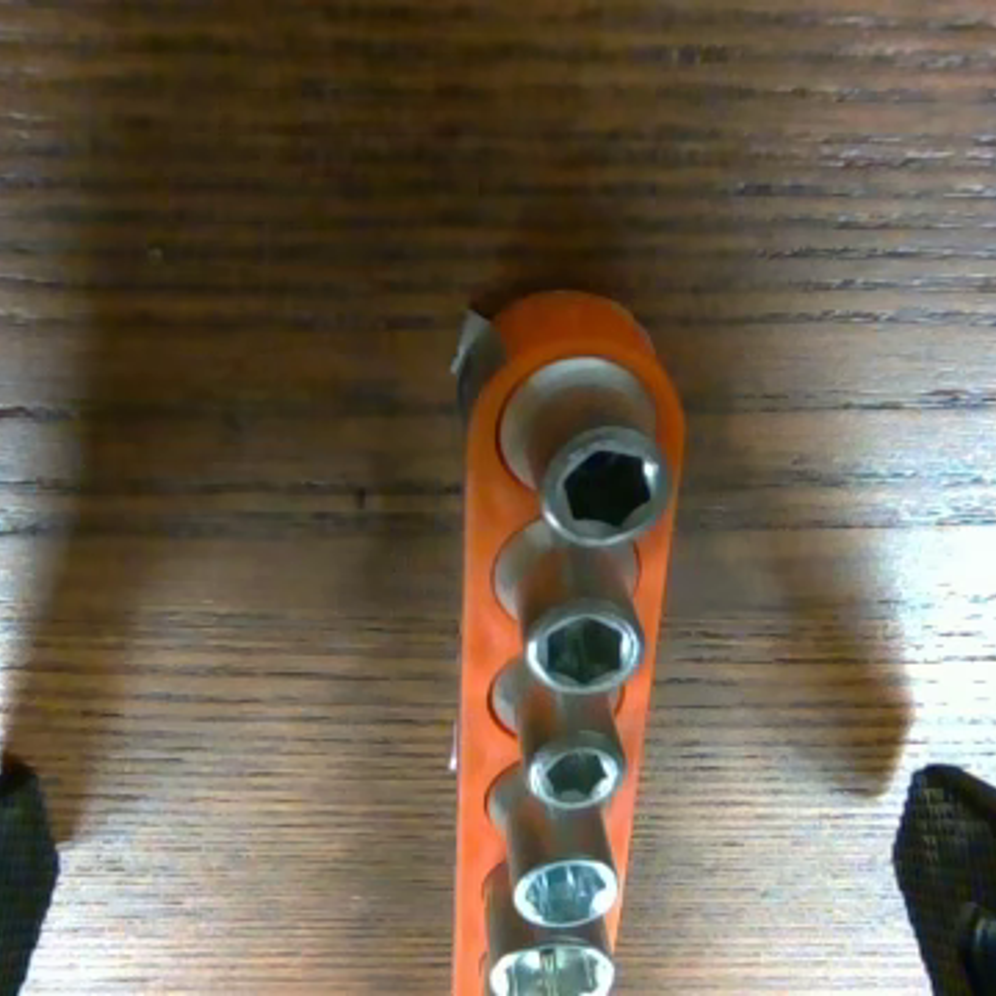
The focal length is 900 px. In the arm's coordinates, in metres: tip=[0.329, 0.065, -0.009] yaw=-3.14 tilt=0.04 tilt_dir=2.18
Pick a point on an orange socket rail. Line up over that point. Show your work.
Orange socket rail: at (554, 327)
Spot straight below the gripper: (474, 817)
Offset right in the image: about 0.006 m
Offset up in the image: about 0.054 m
Image right, in the arm's axes = (cos(yaw), sin(yaw)) = (cos(-3.14), sin(-3.14)) = (-1.000, -0.002)
Image up, in the arm's axes = (-sin(yaw), cos(yaw)) = (0.002, -1.000)
Move = offset right * image right + offset up * image up = 0.006 * (-1.000, -0.002) + 0.054 * (0.002, -1.000) = (-0.006, -0.054) m
New position = tip + move = (0.329, 0.065) + (-0.006, -0.054) = (0.323, 0.011) m
Length of the move = sqrt((-0.006)^2 + (-0.054)^2) = 0.054 m
Lined up to begin with (within 0.02 m)? 0.054 >= 0.02, so no
